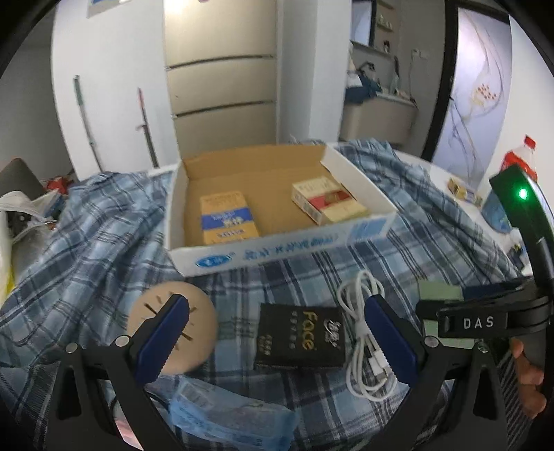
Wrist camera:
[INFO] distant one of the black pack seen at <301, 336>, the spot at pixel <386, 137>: The spot at pixel <386, 137>.
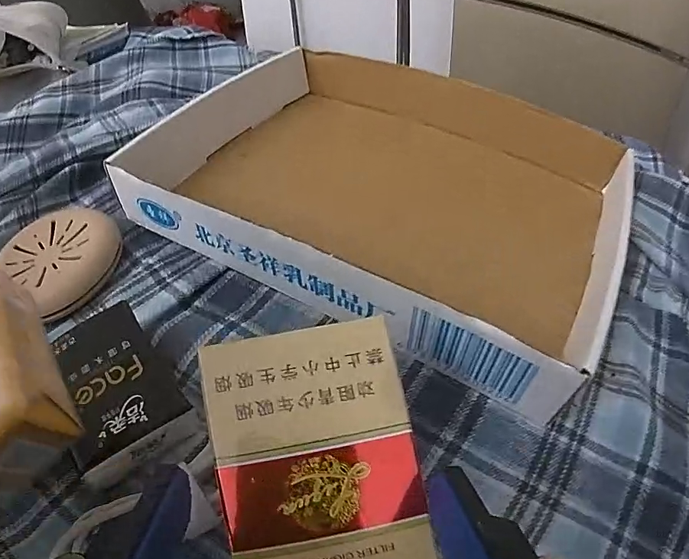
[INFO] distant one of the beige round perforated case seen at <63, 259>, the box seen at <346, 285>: The beige round perforated case.
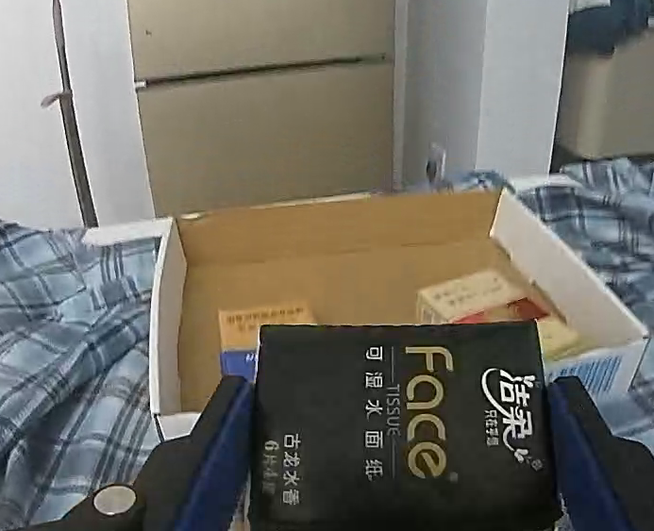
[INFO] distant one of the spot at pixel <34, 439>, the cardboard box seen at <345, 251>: The cardboard box seen at <345, 251>.
